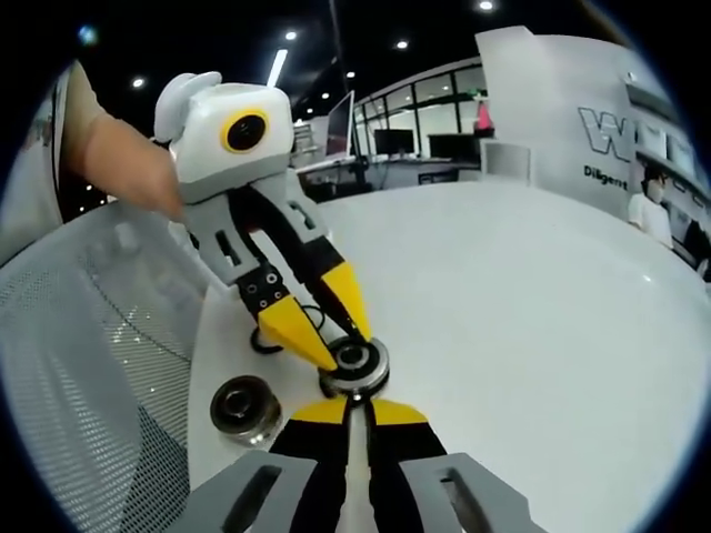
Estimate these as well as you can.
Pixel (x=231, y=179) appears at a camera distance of 0.107 metres.
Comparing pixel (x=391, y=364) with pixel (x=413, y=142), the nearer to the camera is pixel (x=391, y=364).
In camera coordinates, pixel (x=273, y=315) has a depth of 0.108 metres.
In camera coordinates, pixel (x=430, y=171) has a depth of 1.840 metres.
